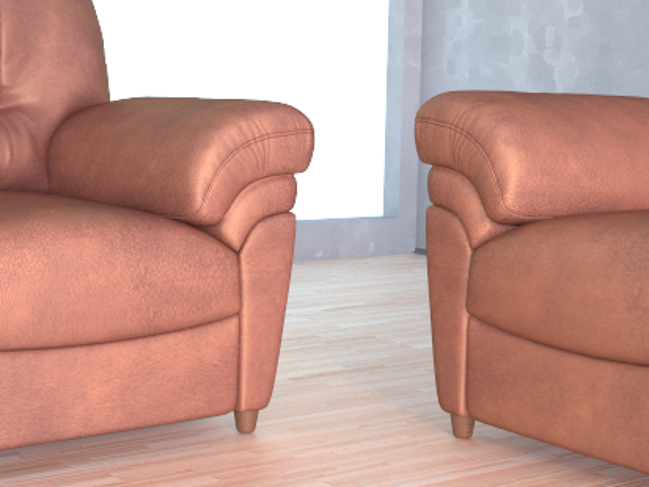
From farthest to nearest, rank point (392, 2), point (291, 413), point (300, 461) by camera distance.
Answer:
point (392, 2) → point (291, 413) → point (300, 461)

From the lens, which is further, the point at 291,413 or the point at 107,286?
the point at 291,413

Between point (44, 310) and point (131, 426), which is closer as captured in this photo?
point (44, 310)

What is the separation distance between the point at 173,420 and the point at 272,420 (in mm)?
289

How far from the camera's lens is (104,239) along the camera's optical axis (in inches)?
94.1

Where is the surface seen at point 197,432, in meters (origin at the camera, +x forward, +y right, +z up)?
(2.66, -0.24, -0.35)

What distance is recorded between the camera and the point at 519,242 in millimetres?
2427

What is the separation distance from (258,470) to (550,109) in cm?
86

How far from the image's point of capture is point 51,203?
254 centimetres

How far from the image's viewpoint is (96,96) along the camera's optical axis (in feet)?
10.1

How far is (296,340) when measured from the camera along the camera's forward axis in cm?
359

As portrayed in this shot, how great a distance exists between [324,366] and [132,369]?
0.88m

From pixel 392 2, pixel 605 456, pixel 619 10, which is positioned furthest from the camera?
pixel 392 2

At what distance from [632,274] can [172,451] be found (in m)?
0.88

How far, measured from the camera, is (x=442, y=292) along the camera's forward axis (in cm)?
261

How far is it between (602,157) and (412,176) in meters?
2.80

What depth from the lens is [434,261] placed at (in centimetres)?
263

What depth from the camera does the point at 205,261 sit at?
2503mm

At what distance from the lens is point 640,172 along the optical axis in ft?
8.65

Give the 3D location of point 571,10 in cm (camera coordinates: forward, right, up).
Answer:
(467, 84, 79)

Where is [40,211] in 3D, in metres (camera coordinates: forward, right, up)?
(2.42, -0.49, 0.06)

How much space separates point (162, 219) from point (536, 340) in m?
0.70

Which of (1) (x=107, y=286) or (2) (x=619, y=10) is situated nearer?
(1) (x=107, y=286)
